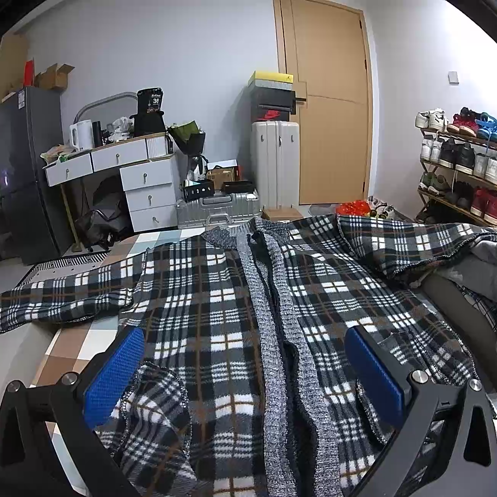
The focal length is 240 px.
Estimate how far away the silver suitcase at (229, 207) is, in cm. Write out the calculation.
True size: about 45.3 cm
Opposite edges: (177, 214), (260, 204)
Apparent size = sqrt((260 - 177)^2 + (214 - 204)^2) = 84 px
Distance from the camera = focal length * true size / apparent size = 240 * 45.3 / 84 = 129.4 cm
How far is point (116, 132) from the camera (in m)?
1.181
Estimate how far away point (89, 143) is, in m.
1.097
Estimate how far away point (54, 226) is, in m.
1.318
